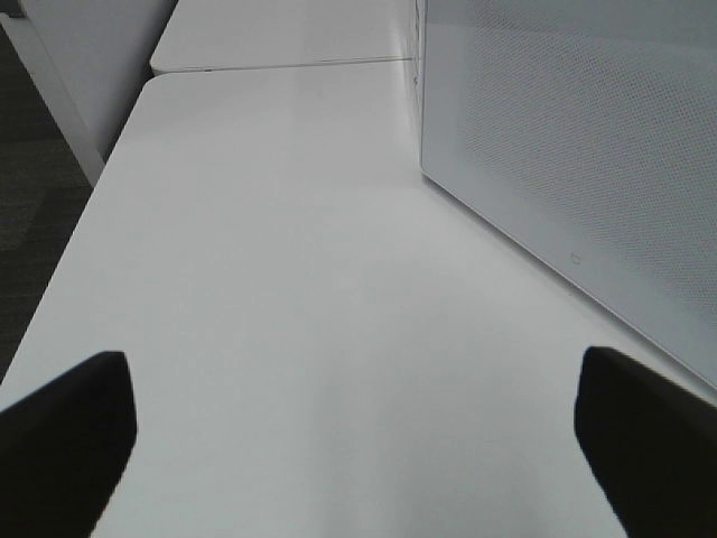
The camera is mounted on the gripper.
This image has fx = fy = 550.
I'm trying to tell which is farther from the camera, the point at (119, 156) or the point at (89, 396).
The point at (119, 156)
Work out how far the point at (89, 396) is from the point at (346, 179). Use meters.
0.451 m
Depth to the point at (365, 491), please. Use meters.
0.346 m
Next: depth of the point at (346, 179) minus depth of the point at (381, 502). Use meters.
0.201 m
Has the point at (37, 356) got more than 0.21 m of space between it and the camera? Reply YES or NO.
YES
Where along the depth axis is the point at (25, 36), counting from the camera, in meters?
0.524 m
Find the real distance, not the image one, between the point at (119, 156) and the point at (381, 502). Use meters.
0.451 m
